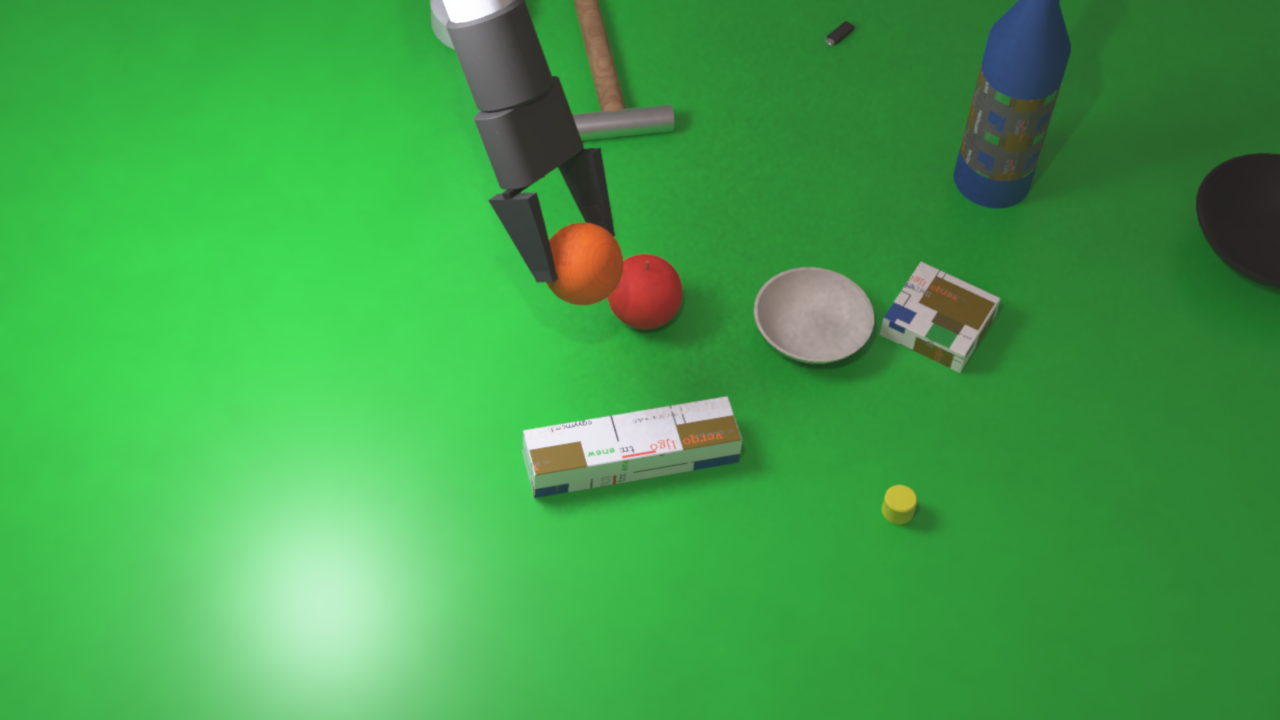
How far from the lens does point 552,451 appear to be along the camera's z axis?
71.18 inches

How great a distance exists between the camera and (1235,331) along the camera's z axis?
1976mm

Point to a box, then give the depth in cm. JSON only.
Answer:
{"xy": [940, 317], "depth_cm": 193.2}

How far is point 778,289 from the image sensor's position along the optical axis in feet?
6.405

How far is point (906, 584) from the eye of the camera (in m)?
1.788

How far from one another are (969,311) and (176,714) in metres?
0.790

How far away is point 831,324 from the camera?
1950 mm

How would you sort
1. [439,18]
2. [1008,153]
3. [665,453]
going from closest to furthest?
[665,453]
[1008,153]
[439,18]

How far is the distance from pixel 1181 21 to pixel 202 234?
1041 millimetres

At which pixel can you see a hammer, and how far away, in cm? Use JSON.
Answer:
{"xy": [610, 88], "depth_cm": 208.9}

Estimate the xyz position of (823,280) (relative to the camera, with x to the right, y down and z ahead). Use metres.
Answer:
(0.170, -0.074, 1.959)

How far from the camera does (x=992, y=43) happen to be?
1920mm

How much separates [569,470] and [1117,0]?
0.864 meters

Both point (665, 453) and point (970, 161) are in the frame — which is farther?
point (970, 161)

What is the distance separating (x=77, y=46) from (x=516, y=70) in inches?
25.23

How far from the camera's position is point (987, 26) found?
2.208 meters

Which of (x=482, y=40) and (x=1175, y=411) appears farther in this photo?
(x=1175, y=411)

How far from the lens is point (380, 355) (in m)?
1.905

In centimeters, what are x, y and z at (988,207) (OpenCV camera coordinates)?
(33.9, -14.8, 205.3)
